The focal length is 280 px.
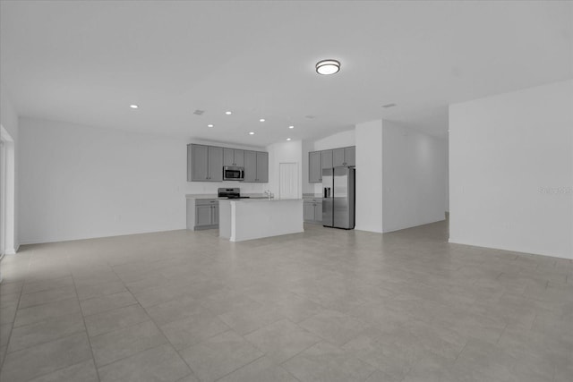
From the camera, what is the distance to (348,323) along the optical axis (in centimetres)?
231

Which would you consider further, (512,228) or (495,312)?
(512,228)

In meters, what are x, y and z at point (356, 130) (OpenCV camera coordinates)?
(1.81, -1.57, 7.21)

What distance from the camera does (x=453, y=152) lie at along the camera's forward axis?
551 centimetres

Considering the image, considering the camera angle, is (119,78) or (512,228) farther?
(512,228)

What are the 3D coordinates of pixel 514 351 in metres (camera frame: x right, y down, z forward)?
(1.56, 1.10, 1.92)

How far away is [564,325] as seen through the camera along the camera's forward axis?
2277 millimetres

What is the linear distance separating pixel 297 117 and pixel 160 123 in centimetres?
319

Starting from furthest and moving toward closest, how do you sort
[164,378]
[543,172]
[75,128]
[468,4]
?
[75,128]
[543,172]
[468,4]
[164,378]

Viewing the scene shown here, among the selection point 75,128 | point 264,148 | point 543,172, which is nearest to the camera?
point 543,172

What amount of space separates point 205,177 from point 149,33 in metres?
5.71

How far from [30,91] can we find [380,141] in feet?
21.9

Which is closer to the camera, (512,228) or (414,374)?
(414,374)

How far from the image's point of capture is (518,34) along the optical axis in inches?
115

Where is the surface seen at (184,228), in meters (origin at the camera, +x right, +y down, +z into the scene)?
(-2.95, 1.09, 8.13)

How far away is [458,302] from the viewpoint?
8.86 ft

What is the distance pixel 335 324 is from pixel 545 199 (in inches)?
175

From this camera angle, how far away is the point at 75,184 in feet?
21.1

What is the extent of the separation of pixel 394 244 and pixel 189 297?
13.2ft

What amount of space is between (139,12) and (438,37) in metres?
2.94

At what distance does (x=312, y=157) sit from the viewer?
9156 mm

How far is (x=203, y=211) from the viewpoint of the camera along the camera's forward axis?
7785 millimetres

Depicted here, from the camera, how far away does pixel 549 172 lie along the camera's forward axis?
446 cm
